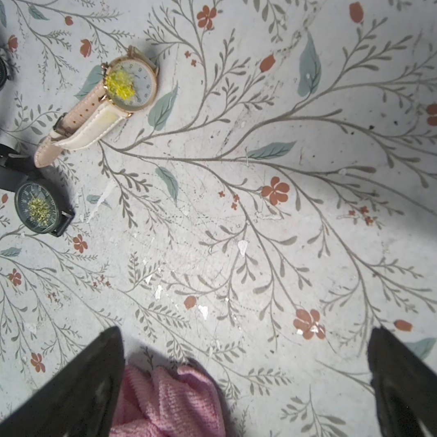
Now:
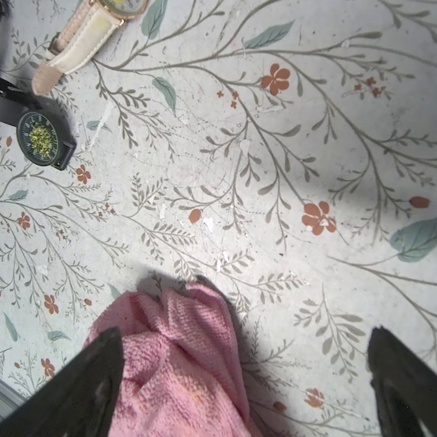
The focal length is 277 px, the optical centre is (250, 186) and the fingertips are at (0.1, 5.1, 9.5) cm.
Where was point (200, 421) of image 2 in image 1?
out of view
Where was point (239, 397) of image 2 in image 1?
out of view
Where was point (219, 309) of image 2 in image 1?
[209, 396]
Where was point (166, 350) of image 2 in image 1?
out of view
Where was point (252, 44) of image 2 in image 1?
[255, 155]
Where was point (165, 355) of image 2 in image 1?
out of view
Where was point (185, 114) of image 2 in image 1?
[186, 206]
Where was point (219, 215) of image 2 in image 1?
[213, 305]
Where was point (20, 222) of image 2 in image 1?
[11, 278]
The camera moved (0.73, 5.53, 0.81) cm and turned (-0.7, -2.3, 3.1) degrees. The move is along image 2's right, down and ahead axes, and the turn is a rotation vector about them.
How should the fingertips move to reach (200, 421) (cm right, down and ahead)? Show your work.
Same point in image 1: out of view, so can't triangulate
Depth by eye ≈ 15.6 cm
Right of the camera ≈ -2.8 cm
Down from the camera ≈ 12.4 cm
From the fingertips = (right, down, depth) − fingertips = (-2.8, 12.4, 15.6) − (0.1, 5.1, 9.5) = (-2.9, 7.3, 6.1) cm
Between the fingers? no
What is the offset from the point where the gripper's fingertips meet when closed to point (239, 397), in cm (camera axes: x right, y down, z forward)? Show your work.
Same point in image 1: out of view, so can't triangulate
Depth by eye ≈ 16.7 cm
Right of the camera ≈ -0.6 cm
Down from the camera ≈ 11.9 cm
From the fingertips = (right, down, depth) − fingertips = (-0.6, 11.9, 16.7) − (0.1, 5.1, 9.5) = (-0.7, 6.8, 7.2) cm
Between the fingers? no
